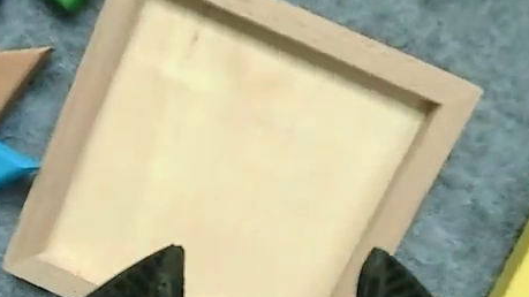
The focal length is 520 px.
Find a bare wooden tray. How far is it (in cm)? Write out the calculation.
Pixel: (308, 33)
Endpoints: (66, 101), (396, 247)
Span in the image = sqrt((396 - 66)**2 + (247 - 101)**2) = 361 px
Actual span ~ 11.7 cm
Depth = focal length * actual span / span in the image = 520 * 11.7 / 361 = 16.9 cm
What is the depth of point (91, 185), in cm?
18.0
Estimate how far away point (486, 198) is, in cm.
17.1
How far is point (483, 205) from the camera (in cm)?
17.1
